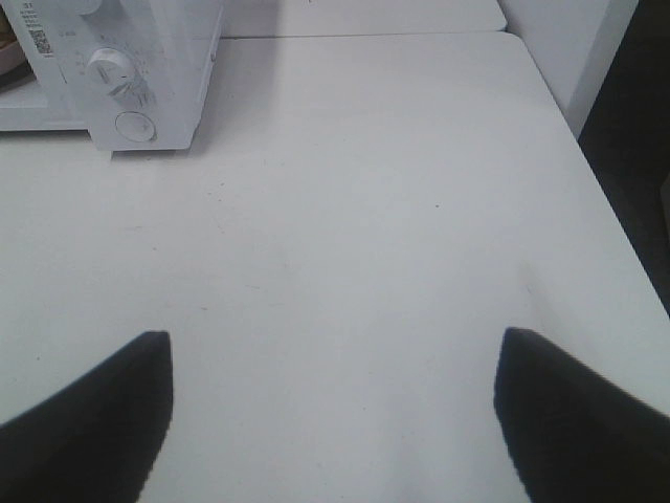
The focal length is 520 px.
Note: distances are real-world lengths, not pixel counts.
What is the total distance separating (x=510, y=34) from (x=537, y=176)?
0.283 metres

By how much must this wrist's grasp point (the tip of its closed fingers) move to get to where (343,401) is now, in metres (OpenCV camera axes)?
(0.006, 0.087, 0.244)

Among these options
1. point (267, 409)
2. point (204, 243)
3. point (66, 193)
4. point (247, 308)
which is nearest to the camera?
point (267, 409)

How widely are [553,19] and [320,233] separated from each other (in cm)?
38.9

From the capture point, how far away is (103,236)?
1.541ft

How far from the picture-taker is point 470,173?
521 mm

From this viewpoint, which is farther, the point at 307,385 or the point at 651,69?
the point at 651,69

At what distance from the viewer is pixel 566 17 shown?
0.582m

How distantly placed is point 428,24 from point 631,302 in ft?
1.533

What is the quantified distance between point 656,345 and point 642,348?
0.012 m

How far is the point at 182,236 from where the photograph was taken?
46.8 cm

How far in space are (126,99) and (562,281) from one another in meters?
0.410

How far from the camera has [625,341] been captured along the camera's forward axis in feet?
1.292

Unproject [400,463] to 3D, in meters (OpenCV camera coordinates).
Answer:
(0.042, 0.148, 0.336)

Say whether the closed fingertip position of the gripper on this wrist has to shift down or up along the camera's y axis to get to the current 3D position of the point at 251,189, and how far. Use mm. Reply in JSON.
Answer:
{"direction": "up", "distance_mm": 72}

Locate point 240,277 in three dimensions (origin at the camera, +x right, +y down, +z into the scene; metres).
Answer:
(-0.079, 0.038, 0.438)

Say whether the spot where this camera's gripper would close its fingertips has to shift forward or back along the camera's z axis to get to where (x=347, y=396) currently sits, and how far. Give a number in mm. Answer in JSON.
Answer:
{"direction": "forward", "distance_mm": 246}

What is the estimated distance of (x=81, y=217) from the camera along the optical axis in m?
0.486

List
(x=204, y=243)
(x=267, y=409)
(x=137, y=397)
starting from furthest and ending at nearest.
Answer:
1. (x=204, y=243)
2. (x=267, y=409)
3. (x=137, y=397)

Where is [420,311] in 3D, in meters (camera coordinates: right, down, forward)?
(0.067, 0.063, 0.412)

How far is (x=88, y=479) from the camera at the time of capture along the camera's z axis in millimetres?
81

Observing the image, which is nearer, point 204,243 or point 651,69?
point 204,243

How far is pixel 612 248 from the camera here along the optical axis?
0.455 metres

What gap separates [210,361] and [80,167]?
27.2 centimetres

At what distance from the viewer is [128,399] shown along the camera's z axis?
0.095 meters

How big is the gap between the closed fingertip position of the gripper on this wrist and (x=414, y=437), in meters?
0.255
